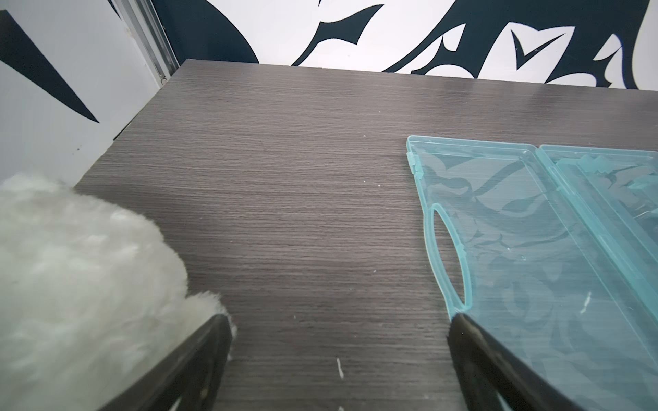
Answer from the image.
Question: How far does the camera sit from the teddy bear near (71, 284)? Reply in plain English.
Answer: The depth of the teddy bear near (71, 284) is 7.9cm.

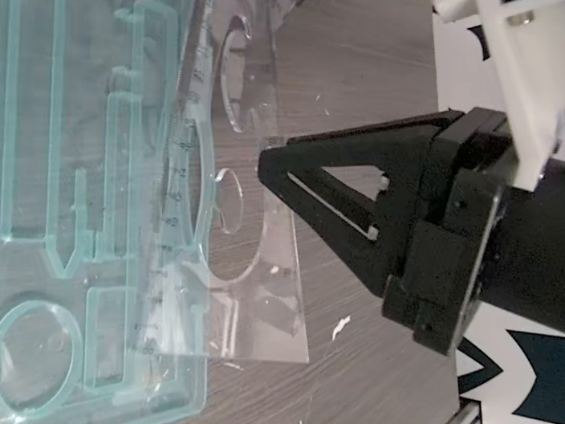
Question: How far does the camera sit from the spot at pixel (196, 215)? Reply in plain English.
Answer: The depth of the spot at pixel (196, 215) is 33.6cm.

